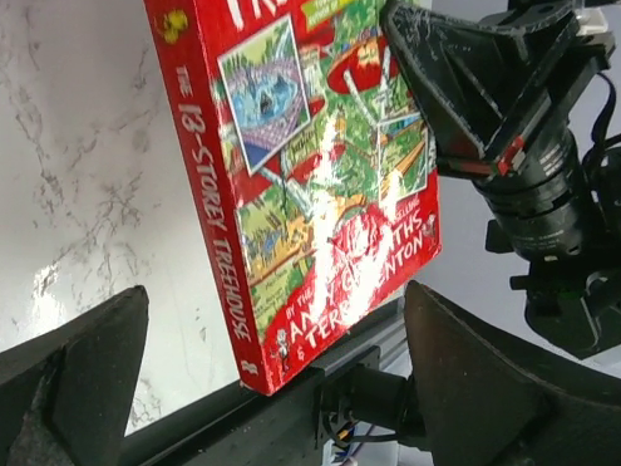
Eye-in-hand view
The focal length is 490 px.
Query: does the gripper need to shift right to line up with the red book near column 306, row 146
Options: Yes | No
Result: Yes
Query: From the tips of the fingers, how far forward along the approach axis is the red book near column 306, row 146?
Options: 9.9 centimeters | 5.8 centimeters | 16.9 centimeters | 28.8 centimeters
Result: 5.8 centimeters
